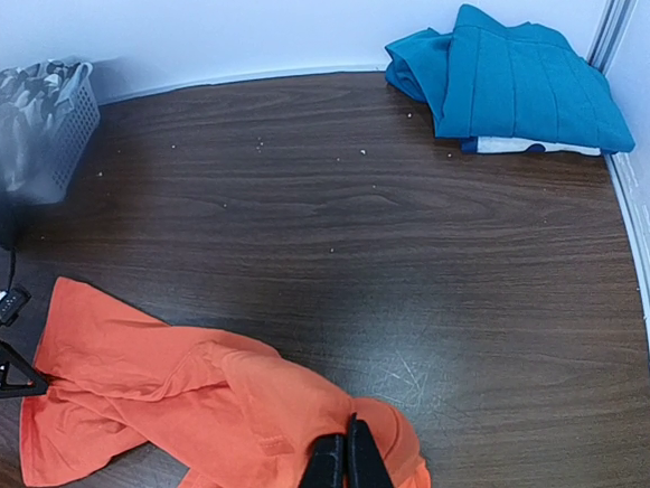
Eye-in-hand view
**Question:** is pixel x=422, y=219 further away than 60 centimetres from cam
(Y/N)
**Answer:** N

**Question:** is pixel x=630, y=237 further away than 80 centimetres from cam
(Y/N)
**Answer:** N

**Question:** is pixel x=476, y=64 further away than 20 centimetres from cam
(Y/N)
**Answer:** Y

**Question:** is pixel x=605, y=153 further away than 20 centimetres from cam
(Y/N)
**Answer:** Y

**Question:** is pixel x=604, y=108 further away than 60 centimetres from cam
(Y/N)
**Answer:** N

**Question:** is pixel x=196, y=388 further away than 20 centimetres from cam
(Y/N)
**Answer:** Y

